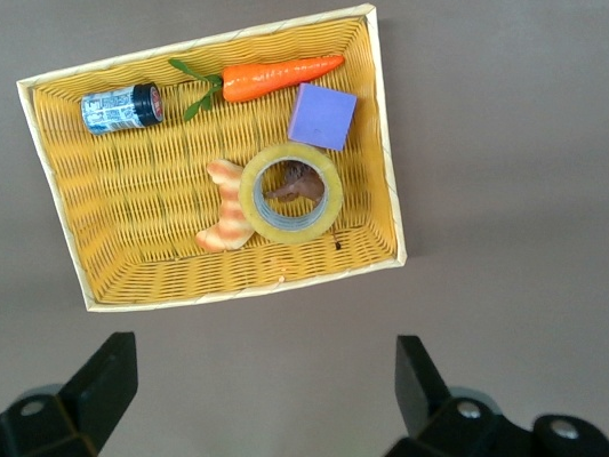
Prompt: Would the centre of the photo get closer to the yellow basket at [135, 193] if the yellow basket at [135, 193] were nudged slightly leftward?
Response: No

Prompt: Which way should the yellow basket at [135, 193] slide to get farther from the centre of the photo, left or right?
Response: Left

